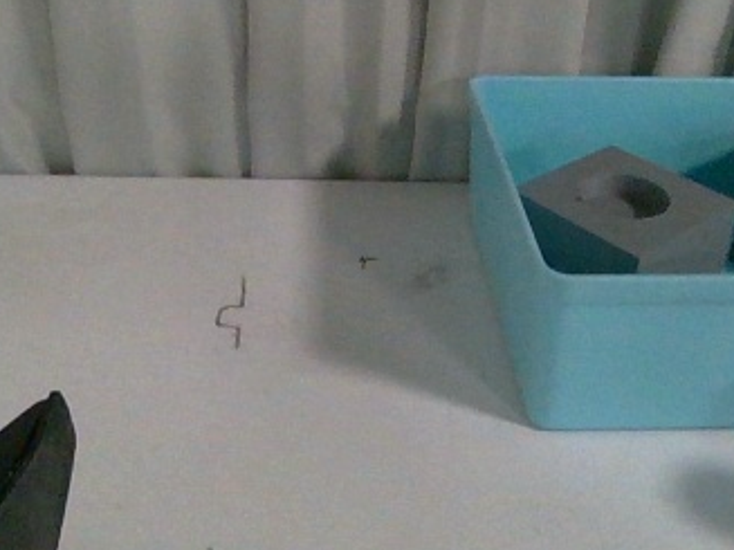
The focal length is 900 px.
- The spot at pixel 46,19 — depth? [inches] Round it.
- It's 23in away.
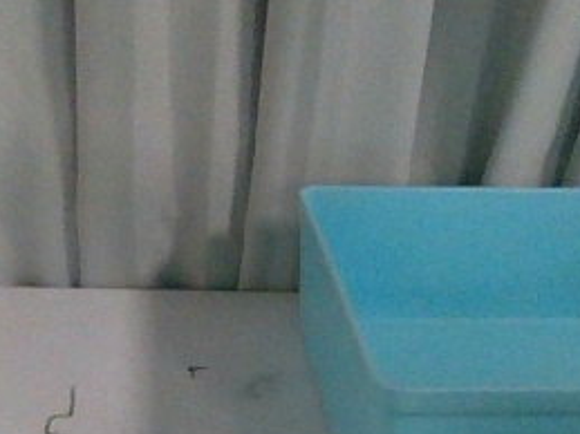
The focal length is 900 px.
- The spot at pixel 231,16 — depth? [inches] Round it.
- It's 23in away.
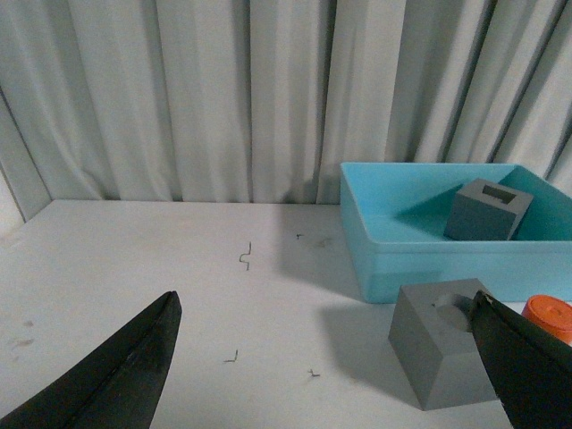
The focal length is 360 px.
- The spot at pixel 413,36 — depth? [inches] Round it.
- It's 21in away.
